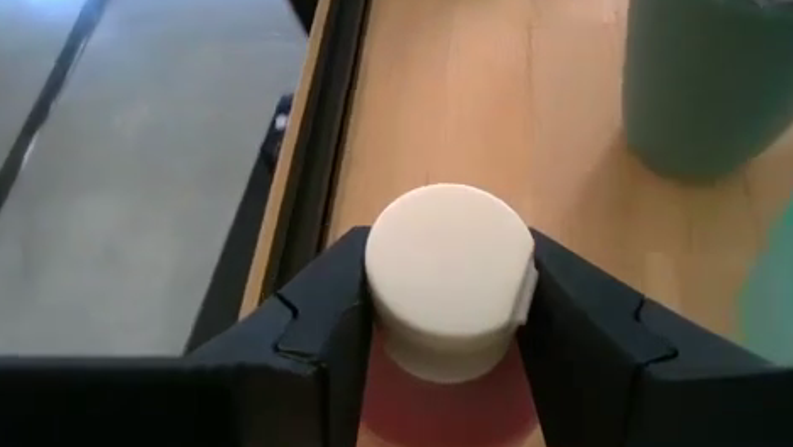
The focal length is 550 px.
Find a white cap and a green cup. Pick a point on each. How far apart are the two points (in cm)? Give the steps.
White cap: pixel (448, 249), depth: about 8.4 cm
Green cup: pixel (734, 60), depth: about 16.8 cm
Difference in the image plane: about 10.7 cm
Depth difference = 16.8 - 8.4 = 8.4 cm
Straight-line distance = sqrt(difference in the image plane^2 + depth difference^2) = sqrt(10.7^2 + 8.4^2) = 13.6 cm
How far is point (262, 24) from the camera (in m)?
1.647
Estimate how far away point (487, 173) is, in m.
0.275
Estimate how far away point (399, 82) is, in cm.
31.5
